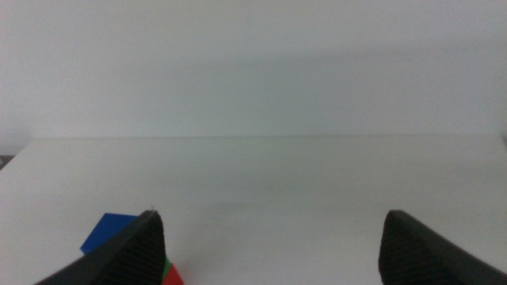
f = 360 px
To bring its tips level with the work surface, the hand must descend 339 mm.
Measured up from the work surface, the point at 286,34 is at 211 mm.
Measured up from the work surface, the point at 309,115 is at 51 mm.
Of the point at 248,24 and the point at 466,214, the point at 248,24 is higher.
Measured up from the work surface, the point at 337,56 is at 167 mm.
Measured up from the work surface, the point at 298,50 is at 183 mm.
